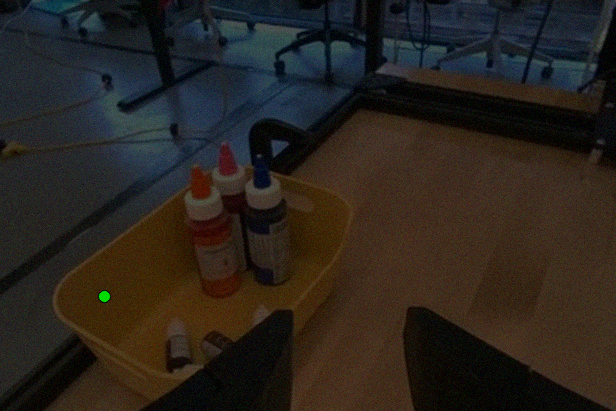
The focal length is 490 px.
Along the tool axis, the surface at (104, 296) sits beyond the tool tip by 0.232 m.
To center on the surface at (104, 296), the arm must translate left.
